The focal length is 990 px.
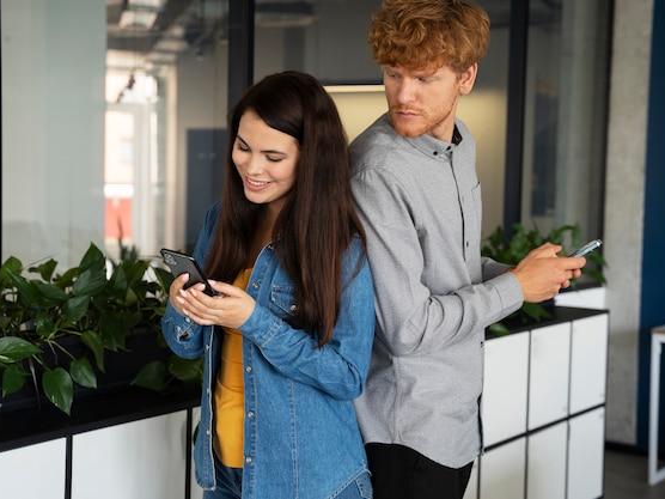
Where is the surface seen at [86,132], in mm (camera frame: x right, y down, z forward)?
(-652, -311, 2627)

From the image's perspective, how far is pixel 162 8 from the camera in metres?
2.85

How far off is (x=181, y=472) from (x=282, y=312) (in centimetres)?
87

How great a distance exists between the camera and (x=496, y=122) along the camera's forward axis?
14.7ft

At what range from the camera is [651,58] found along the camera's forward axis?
500 cm

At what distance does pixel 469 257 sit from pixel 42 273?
1060 millimetres

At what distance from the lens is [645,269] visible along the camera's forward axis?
5.04 meters

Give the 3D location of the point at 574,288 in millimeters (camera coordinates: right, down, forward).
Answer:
(1135, 185, 4653)

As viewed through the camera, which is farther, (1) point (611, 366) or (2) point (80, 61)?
(1) point (611, 366)

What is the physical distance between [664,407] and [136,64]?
344 cm

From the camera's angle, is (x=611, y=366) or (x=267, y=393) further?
(x=611, y=366)

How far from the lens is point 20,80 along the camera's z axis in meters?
2.43

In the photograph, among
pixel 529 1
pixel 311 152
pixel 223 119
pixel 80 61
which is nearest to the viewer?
pixel 311 152

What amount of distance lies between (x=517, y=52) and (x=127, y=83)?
225 cm

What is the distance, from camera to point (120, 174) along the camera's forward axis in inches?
109

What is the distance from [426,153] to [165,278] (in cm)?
91

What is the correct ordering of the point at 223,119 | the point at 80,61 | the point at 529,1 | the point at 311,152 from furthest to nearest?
the point at 529,1 > the point at 223,119 > the point at 80,61 > the point at 311,152

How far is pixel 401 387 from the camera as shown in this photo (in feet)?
5.17

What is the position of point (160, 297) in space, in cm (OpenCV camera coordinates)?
(-43, 12, 247)

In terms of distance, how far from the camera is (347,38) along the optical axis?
3692mm

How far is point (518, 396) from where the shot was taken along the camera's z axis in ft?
11.1

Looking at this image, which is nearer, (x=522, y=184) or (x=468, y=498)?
(x=468, y=498)

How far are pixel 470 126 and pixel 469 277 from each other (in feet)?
9.28
